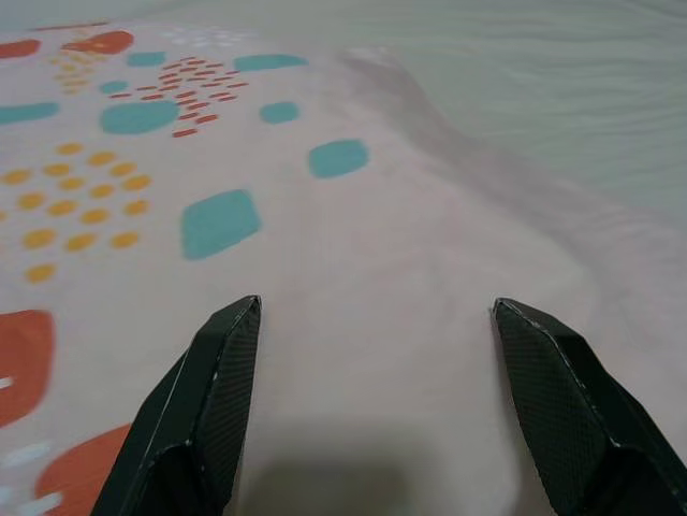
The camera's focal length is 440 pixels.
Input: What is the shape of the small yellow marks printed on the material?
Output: Rounded ovals
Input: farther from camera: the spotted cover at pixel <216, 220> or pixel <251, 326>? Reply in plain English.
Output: From the camera's viewpoint, the farther of the spotted cover at pixel <216, 220> and pixel <251, 326> is the spotted cover at pixel <216, 220>.
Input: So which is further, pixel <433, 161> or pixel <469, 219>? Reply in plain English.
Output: Comparing how far pixel <433, 161> and pixel <469, 219> are from the camera, the farther is pixel <433, 161>.
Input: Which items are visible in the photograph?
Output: A patterned white fabric, a plain pale green fabric and two dark gripper fingers are visible.
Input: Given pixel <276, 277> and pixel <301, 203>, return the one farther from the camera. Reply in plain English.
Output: Ranking pixel <276, 277> and pixel <301, 203> by depth, the farther comes out as pixel <301, 203>.
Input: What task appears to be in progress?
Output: Possibly handling or arranging bedding
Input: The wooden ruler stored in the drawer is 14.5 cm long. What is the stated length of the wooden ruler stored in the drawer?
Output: The wooden ruler is stated to be 14.5 cm long.
